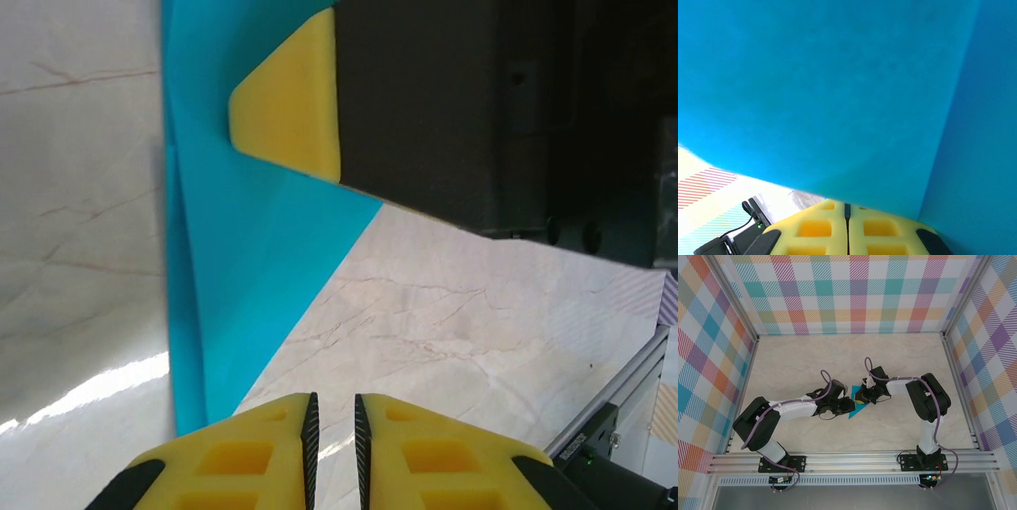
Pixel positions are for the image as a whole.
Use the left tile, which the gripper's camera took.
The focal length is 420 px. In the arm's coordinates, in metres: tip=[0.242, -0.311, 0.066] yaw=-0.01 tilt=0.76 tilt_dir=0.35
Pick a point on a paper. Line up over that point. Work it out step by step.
Paper: at (245, 234)
Going straight down, the gripper lands at: (232, 348)
Error right in the image ≈ 0.006 m
Error up in the image ≈ 0.035 m
Image right, in the arm's axes = (cos(yaw), sin(yaw)) = (cos(-0.01), sin(-0.01)) = (1.000, -0.010)
Image up, in the arm's axes = (-sin(yaw), cos(yaw)) = (0.010, 1.000)
Move = error right · image right + error up · image up = 0.006 · (1.000, -0.010) + 0.035 · (0.010, 1.000) = (0.006, 0.035) m
Goal = tip + move = (0.242, -0.311) + (0.006, 0.035) = (0.248, -0.276) m
Distance to move = √(0.006² + 0.035²) = 0.036 m
Already lined up (within 0.02 m)? 0.036 ≥ 0.02, so no
